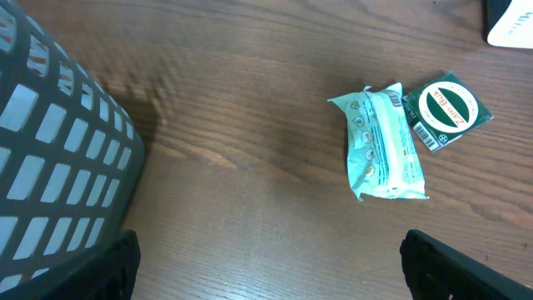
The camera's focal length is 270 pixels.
my fingertips and the pale green packet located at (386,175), less than 30 cm apart? Write 1 for yes and 0 for no.
1

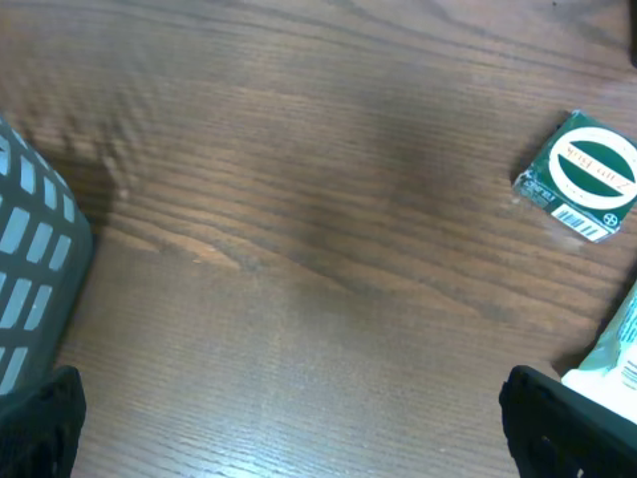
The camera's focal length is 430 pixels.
my fingertips and the round white label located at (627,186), less than 62 cm apart? Write 1 for yes and 0 for no.
1

